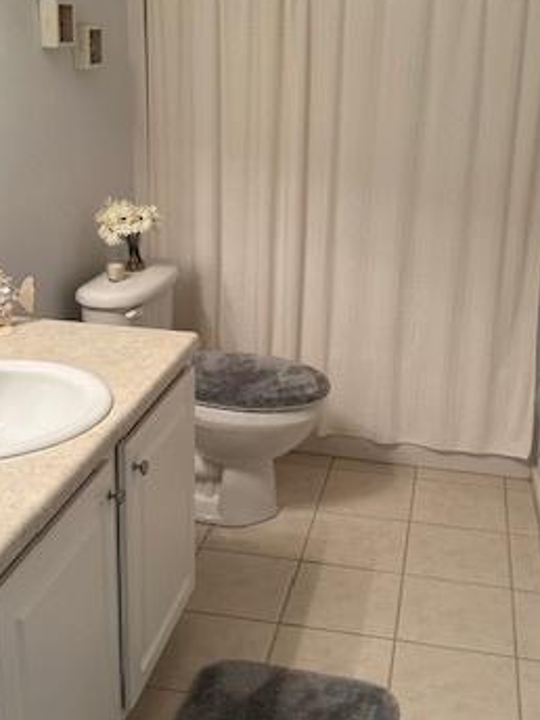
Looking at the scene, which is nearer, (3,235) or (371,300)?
(3,235)

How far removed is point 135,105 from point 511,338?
5.03 ft

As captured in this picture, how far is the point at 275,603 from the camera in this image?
2.61 metres

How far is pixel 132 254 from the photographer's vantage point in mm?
2909

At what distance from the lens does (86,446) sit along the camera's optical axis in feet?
5.18

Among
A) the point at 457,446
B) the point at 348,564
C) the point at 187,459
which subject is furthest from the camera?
the point at 457,446

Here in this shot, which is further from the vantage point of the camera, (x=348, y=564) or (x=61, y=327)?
(x=348, y=564)

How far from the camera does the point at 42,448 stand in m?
1.56

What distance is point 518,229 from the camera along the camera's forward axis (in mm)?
3019

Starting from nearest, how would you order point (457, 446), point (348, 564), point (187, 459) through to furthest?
point (187, 459) < point (348, 564) < point (457, 446)

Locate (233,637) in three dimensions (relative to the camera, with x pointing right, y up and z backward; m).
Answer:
(-0.10, -0.74, -2.47)

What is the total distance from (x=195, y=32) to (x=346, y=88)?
547 mm

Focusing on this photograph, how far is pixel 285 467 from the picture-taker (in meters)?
3.39

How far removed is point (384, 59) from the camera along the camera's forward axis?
9.66ft

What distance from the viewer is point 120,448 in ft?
5.80

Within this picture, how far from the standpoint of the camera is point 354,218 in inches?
124

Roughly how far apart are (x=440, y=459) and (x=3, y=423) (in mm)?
1908

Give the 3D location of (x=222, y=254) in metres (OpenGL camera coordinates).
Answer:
(-0.17, 0.38, -3.29)

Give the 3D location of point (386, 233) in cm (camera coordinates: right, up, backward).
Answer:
(40, 44, -313)

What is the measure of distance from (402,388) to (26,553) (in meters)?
2.09

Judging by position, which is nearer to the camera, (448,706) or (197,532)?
(448,706)

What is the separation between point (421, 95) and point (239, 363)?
1.07m

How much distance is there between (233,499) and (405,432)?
739mm
